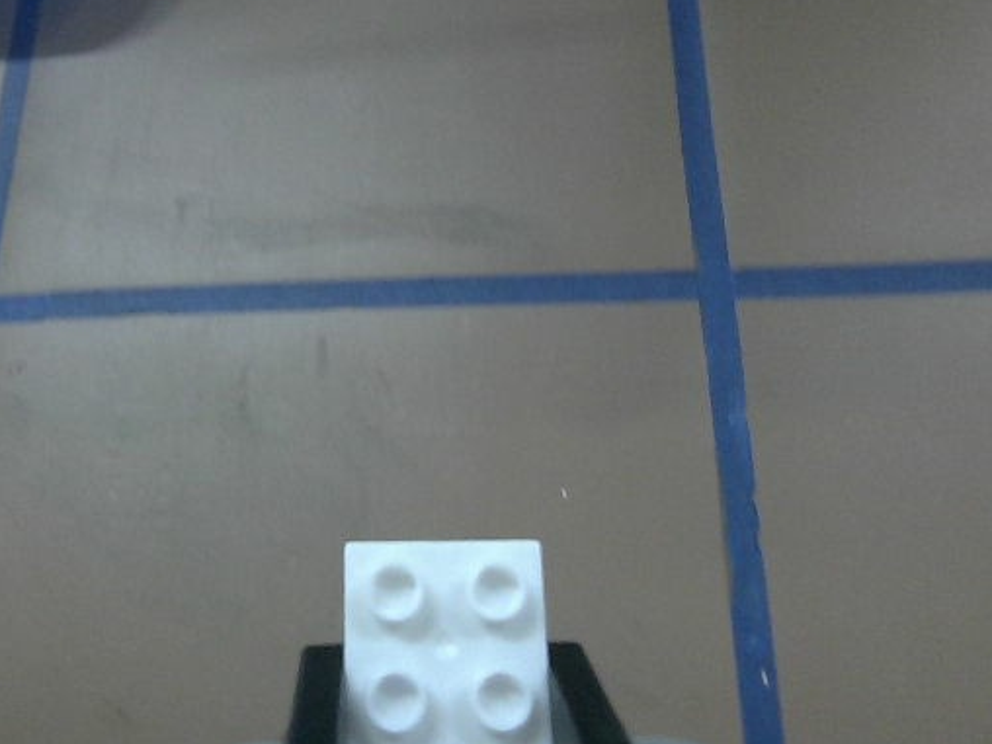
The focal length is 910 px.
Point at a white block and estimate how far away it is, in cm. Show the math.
Location: (446, 643)
Endpoints: (344, 648), (545, 645)
Size in the image = sqrt((545 - 344)**2 + (648 - 645)**2) = 201 px
True size ~ 3.1 cm
Distance = focal length * true size / size in the image = 910 * 3.1 / 201 = 14.0 cm
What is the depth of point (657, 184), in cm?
28.3
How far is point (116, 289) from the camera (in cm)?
30.0
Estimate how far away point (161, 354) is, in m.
0.290
